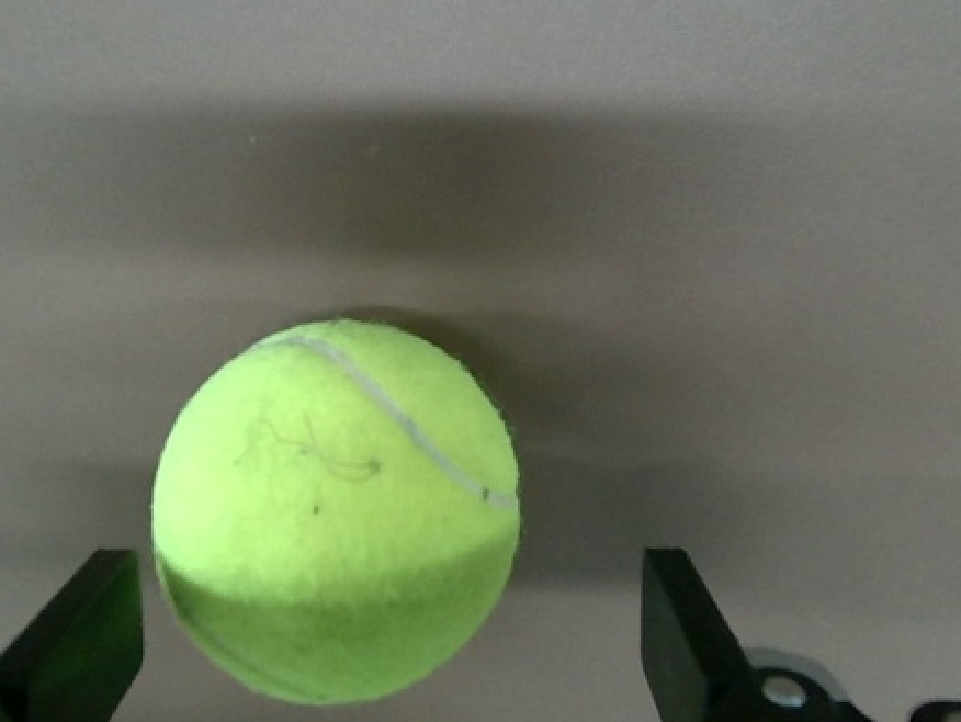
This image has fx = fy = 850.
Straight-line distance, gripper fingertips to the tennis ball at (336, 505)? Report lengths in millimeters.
42 millimeters.
